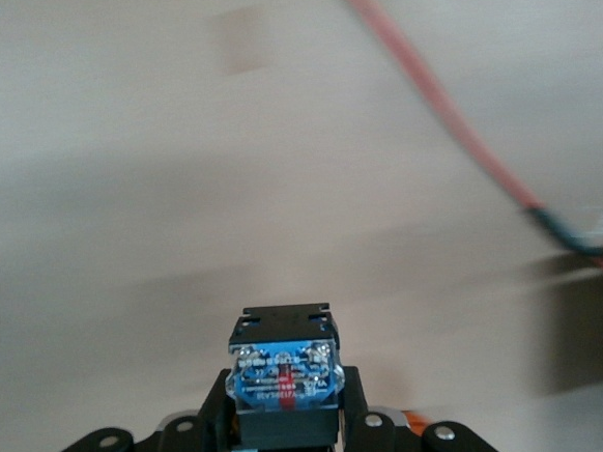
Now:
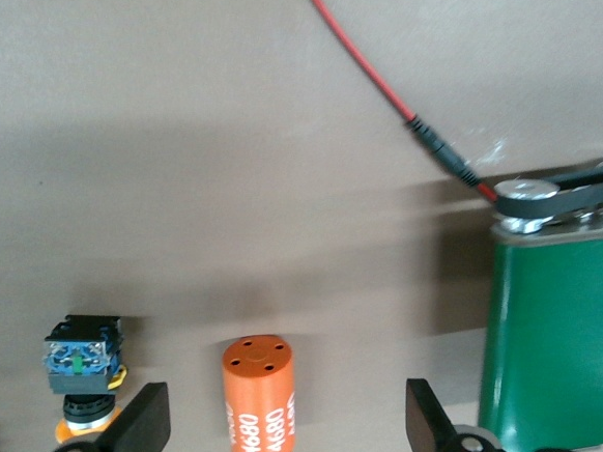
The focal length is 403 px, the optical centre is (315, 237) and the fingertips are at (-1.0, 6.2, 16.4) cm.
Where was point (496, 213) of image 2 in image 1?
out of view
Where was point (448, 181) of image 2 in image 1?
[563, 255]
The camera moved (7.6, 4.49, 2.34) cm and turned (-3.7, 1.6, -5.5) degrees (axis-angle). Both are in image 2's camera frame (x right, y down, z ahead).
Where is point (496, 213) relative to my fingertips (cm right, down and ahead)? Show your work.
In image 1: out of view, so can't triangulate
Estimated depth: about 20.3 cm
Right of the camera = (x - centre x) * depth / focal length = (496 - 315) * 20.3 / 403 = 9.1 cm
Down from the camera = (y - centre y) * depth / focal length = (213 - 237) * 20.3 / 403 = -1.2 cm
From the fingertips = (right, down, depth) - fingertips = (9.1, -1.2, 20.3) - (-1.0, 6.2, 16.4) = (10.1, -7.4, 3.9) cm
Would closing now pinch that exact spot? no
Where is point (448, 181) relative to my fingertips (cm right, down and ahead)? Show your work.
In image 1: (563, 255)
Lens distortion: small
Without the rotation = (563, 255) rotated by (3.7, -1.6, 5.5) degrees = (546, 252)
Parallax in x = 546 - 448 = 98 px
Pixels from centre = 546 - 315 = 231 px
Depth = (focal length * move right - pixels from centre * move ahead) / parallax = (403 * 7.6 - 231 * 2.34) / 98 = (3062.8 - 540.54) / 98 = 2522.26 / 98 = 25.7 cm
Right of the camera = (x - centre x) * depth / focal length = (448 - 315) * 25.7 / 403 = 8.5 cm
Down from the camera = (y - centre y) * depth / focal length = (181 - 237) * 25.7 / 403 = -3.6 cm
From the fingertips = (right, down, depth) - fingertips = (8.5, -3.6, 25.7) - (-1.0, 6.2, 16.4) = (9.5, -9.8, 9.3) cm
Would closing now pinch that exact spot? no
